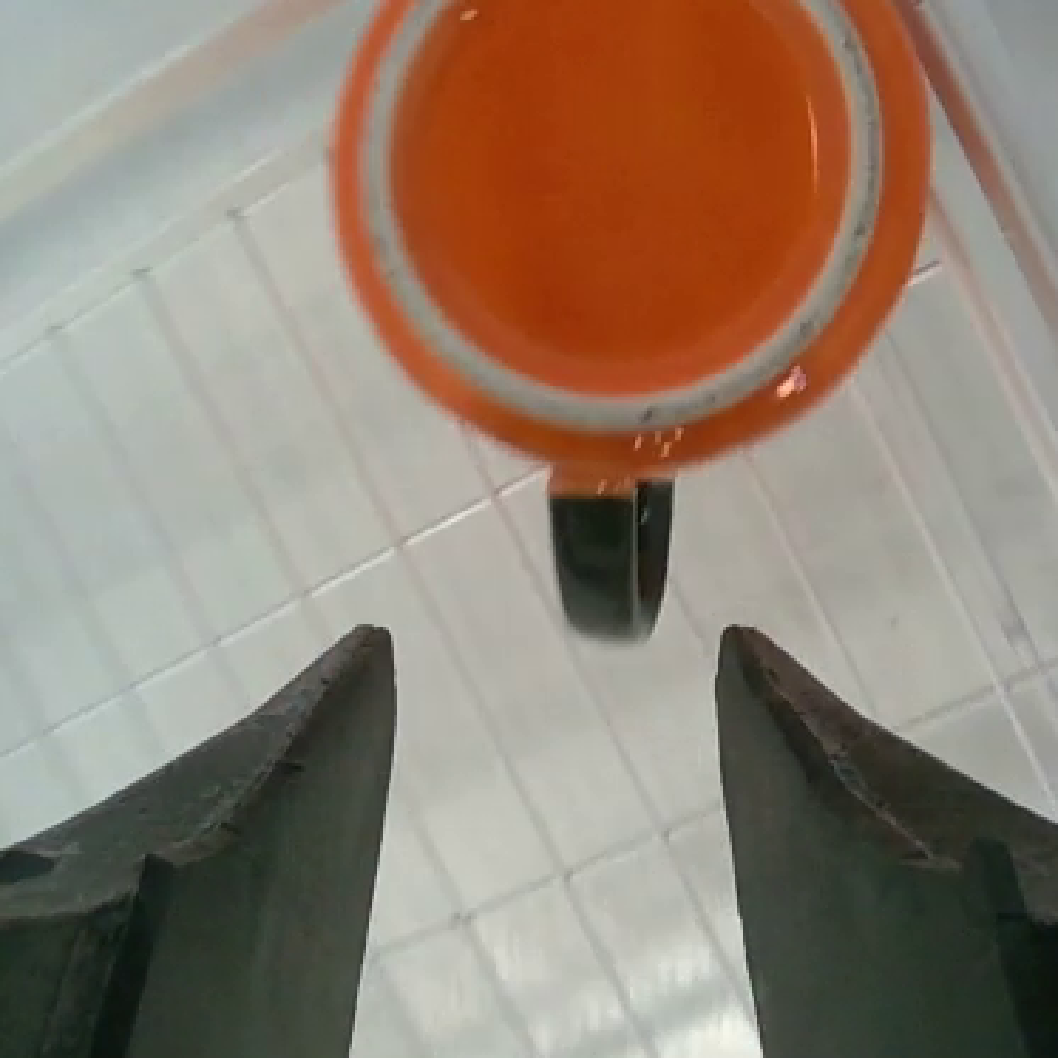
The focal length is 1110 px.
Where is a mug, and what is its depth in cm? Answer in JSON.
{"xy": [628, 168], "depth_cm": 14.9}
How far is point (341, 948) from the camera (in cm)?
11.2
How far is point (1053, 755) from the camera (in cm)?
27.5
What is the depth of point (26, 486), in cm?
31.9
